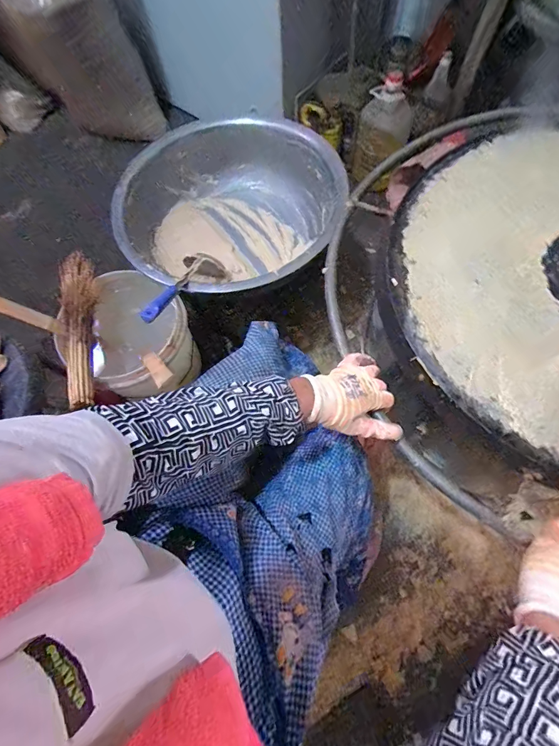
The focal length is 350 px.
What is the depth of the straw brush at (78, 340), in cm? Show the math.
Edge pixels: (79, 251), (76, 410)
Actual size across the line of sight: about 33.1 cm
Size in pixels = sqrt((79 - 76)^2 + (410 - 251)^2) = 159 px
Distance = focal length * actual size / size in pixels = 350 * 33.1 / 159 = 72.9 cm
